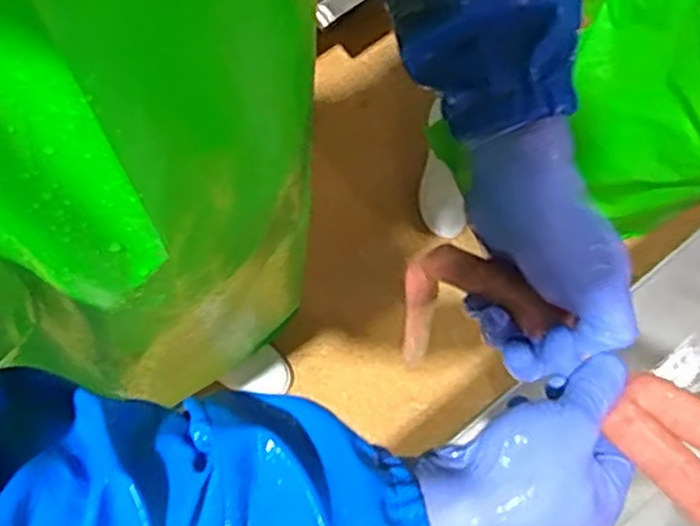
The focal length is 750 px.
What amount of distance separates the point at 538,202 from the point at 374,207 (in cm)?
110.1

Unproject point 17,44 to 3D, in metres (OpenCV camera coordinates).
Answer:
(-0.087, -0.057, 0.190)

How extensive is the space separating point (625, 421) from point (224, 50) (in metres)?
0.266

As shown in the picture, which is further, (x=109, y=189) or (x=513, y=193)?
(x=513, y=193)

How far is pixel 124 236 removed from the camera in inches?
11.21

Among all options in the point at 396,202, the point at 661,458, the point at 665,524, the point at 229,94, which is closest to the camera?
the point at 229,94

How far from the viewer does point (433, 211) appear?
1.379 metres

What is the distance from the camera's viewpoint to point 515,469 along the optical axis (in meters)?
0.339

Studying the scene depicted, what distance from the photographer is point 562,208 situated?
14.85 inches

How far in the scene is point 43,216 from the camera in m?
0.243

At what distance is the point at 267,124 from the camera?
381 millimetres

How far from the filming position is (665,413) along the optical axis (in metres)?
0.383

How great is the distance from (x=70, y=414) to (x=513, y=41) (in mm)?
262

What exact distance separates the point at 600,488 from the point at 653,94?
0.771 m

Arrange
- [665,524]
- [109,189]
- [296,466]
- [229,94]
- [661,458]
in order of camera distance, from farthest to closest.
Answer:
1. [665,524]
2. [661,458]
3. [229,94]
4. [296,466]
5. [109,189]

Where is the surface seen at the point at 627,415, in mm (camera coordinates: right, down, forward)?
(139, 77, 388)

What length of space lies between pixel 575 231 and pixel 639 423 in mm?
102

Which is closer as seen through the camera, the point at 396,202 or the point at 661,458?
the point at 661,458

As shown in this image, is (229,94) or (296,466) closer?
(296,466)

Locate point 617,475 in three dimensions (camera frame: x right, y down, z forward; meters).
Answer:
(0.131, 0.105, 0.381)

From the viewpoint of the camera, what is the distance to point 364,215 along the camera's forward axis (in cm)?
148.0

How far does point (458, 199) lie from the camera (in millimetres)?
1335

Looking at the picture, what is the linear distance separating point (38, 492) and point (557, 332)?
0.268m
